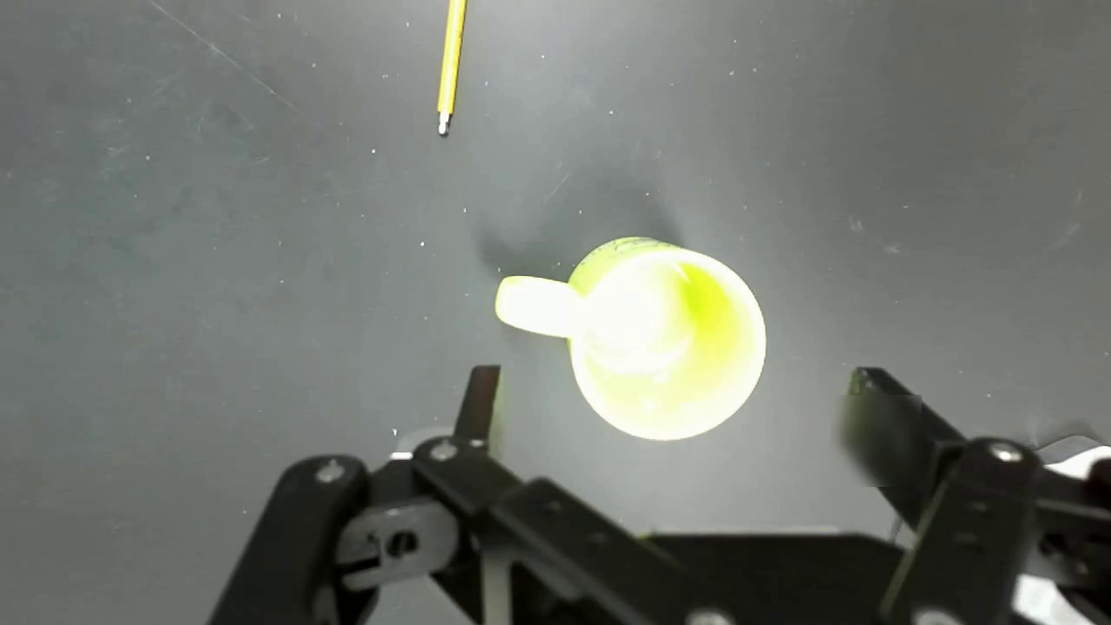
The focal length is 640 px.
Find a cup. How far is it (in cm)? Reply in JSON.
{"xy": [669, 346], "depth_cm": 37.1}
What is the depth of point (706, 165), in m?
0.362
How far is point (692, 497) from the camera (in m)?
0.402
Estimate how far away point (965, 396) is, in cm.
39.9
